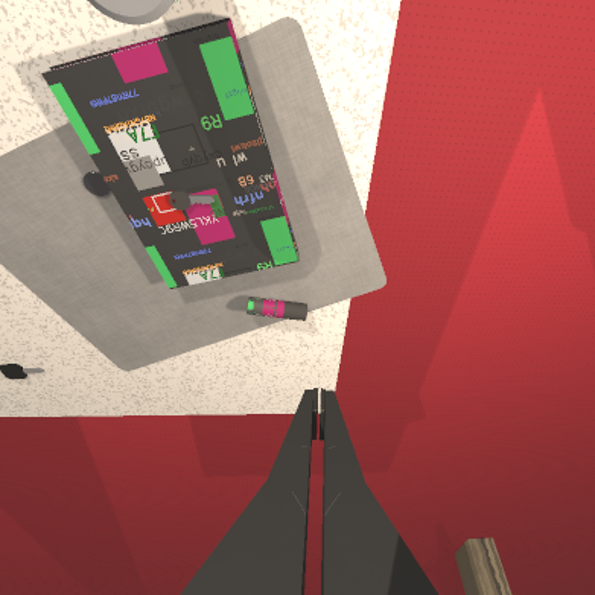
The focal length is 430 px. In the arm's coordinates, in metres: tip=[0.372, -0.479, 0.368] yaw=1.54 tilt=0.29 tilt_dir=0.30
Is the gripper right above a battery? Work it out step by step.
Battery: pixel (277, 308)
Where the gripper would land: (296, 128)
Gap right in the picture ≈ -0.025 m
Gap up in the picture ≈ -0.194 m
Picture right, in the arm's axes = (cos(yaw), sin(yaw)) = (cos(1.54), sin(1.54)) = (0.031, 1.000)
Picture up, in the arm's axes = (-sin(yaw), cos(yaw)) = (-1.000, 0.031)
Move = gap right * picture right + gap up * picture up = -0.025 * (0.031, 1.000) + (-0.194) * (-1.000, 0.031) = (0.193, -0.031) m
New position = tip + move = (0.372, -0.479) + (0.193, -0.031) = (0.565, -0.510) m
Length of the move = sqrt(0.193^2 + (-0.031)^2) = 0.195 m
Lined up (within 0.02 m)? 0.195 >= 0.02, so no
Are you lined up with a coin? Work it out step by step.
Coin: pixel (96, 184)
Where the gripper would land: (296, 128)
Gap right in the picture ≈ -0.186 m
Gap up in the picture ≈ -0.050 m
Picture right, in the arm's axes = (cos(yaw), sin(yaw)) = (cos(1.54), sin(1.54)) = (0.031, 1.000)
Picture up, in the arm's axes = (-sin(yaw), cos(yaw)) = (-1.000, 0.031)
Move = gap right * picture right + gap up * picture up = -0.186 * (0.031, 1.000) + (-0.050) * (-1.000, 0.031) = (0.044, -0.188) m
New position = tip + move = (0.372, -0.479) + (0.044, -0.188) = (0.416, -0.667) m
Length of the move = sqrt(0.044^2 + (-0.188)^2) = 0.193 m
Lined up (within 0.02 m)? 0.193 >= 0.02, so no
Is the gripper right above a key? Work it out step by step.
Key: pixel (187, 200)
Where the gripper would land: (296, 128)
Gap right in the picture ≈ -0.101 m
Gap up in the picture ≈ -0.055 m
Picture right, in the arm's axes = (cos(yaw), sin(yaw)) = (cos(1.54), sin(1.54)) = (0.031, 1.000)
Picture up, in the arm's axes = (-sin(yaw), cos(yaw)) = (-1.000, 0.031)
Move = gap right * picture right + gap up * picture up = -0.101 * (0.031, 1.000) + (-0.055) * (-1.000, 0.031) = (0.052, -0.103) m
New position = tip + move = (0.372, -0.479) + (0.052, -0.103) = (0.424, -0.582) m
Length of the move = sqrt(0.052^2 + (-0.103)^2) = 0.115 m
Lined up (within 0.02 m)? 0.115 >= 0.02, so no
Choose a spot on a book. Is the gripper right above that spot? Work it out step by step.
Book: pixel (186, 143)
Where the gripper would land: (296, 128)
Gap right in the picture ≈ -0.094 m
Gap up in the picture ≈ -0.006 m
Picture right, in the arm's axes = (cos(yaw), sin(yaw)) = (cos(1.54), sin(1.54)) = (0.031, 1.000)
Picture up, in the arm's axes = (-sin(yaw), cos(yaw)) = (-1.000, 0.031)
Move = gap right * picture right + gap up * picture up = -0.094 * (0.031, 1.000) + (-0.006) * (-1.000, 0.031) = (0.003, -0.094) m
New position = tip + move = (0.372, -0.479) + (0.003, -0.094) = (0.375, -0.573) m
Length of the move = sqrt(0.003^2 + (-0.094)^2) = 0.094 m
Lined up (within 0.02 m)? 0.094 >= 0.02, so no
